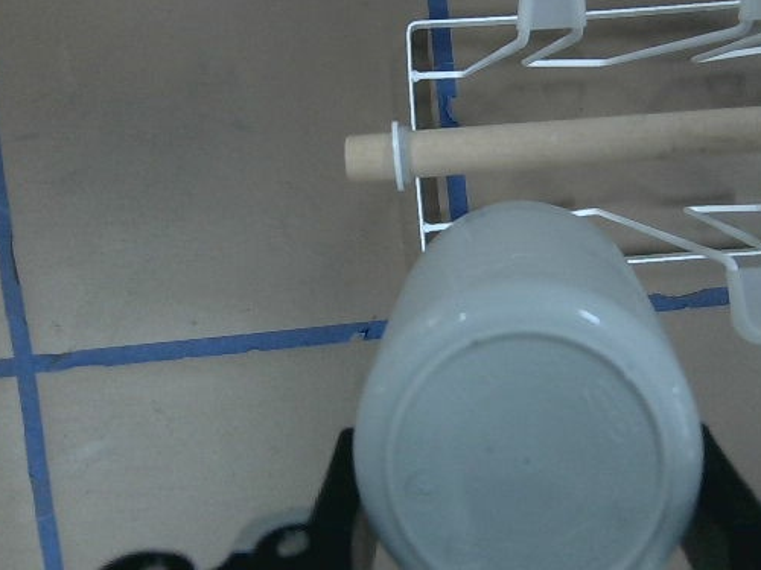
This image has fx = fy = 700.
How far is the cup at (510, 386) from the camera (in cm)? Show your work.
Physical size ≈ 5.9 cm
Opposite edges: (364, 386), (688, 386)
Size in pixels = 688 - 364 = 324 px
Depth = focal length * physical size / size in pixels = 700 * 5.9 / 324 = 12.7 cm
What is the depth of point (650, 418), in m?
0.125
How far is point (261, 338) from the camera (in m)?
0.374
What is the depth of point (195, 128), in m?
0.365
